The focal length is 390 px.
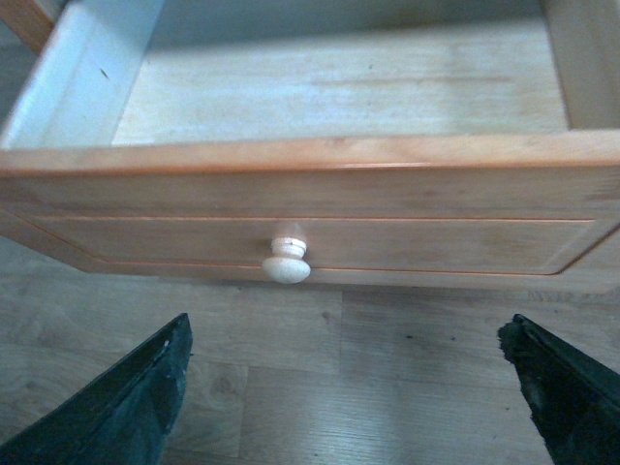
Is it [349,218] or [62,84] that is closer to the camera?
[349,218]

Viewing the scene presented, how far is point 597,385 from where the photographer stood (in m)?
0.072

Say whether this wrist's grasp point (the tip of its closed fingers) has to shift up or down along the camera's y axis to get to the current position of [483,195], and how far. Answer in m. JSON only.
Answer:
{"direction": "up", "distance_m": 0.038}

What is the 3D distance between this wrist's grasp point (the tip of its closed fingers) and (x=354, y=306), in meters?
0.433

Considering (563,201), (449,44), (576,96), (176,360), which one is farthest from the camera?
(449,44)

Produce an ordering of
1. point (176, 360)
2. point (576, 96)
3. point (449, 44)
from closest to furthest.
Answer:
point (176, 360) < point (576, 96) < point (449, 44)

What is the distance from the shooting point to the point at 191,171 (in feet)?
0.483

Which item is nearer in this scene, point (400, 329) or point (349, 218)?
point (349, 218)

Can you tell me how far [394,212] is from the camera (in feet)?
0.531

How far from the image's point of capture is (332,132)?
0.904 feet

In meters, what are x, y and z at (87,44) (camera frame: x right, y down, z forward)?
(-0.163, -0.141, 0.279)

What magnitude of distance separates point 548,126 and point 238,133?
0.695 feet

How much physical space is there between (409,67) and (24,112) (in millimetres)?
259

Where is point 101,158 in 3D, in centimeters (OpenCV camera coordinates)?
(-8.5, -3.2, 15.4)

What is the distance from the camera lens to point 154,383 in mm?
79

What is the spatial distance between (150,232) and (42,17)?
0.647 ft

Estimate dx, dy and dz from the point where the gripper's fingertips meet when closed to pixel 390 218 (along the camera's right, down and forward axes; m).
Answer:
(0.027, -0.031, 0.066)

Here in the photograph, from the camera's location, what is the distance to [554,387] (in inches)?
3.22

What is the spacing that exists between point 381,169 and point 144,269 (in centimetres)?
20.7

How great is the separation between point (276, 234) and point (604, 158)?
133mm

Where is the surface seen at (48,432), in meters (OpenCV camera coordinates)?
(-0.042, 0.031, 0.061)

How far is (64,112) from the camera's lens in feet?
0.854

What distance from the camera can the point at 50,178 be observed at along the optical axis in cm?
16.2

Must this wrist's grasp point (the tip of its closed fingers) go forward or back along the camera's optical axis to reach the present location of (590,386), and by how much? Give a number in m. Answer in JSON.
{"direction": "back", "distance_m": 0.028}

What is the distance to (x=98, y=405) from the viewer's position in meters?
0.066

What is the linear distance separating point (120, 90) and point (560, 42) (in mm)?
329

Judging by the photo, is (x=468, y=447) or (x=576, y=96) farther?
(x=468, y=447)
